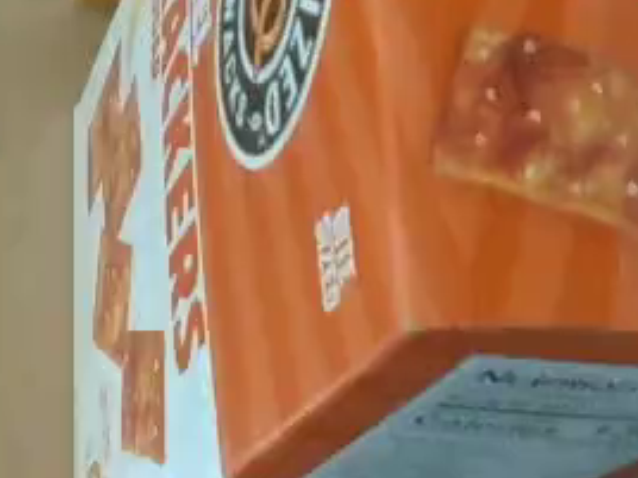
Range to the point at (74, 155) in mm? No need to be exact. It's 399 mm away.
Range to the point at (374, 441) in mm? No need to be exact. It's 216 mm away.
Range to the point at (439, 260) in mm? No need to be exact. It's 176 mm away.
Range to the point at (332, 208) in mm? No need to be exact. It's 198 mm away.
Range to the point at (517, 167) in mm? No need to be exact. It's 183 mm away.
Range to the point at (129, 265) in mm? No need to be exact. It's 310 mm away.
Camera distance of the point at (167, 222) in mm? No need to be exact. It's roughly 280 mm from the lens.
how far is the point at (167, 222) from the point at (74, 155) in real life
(in mm) No need to be exact. About 126 mm apart.
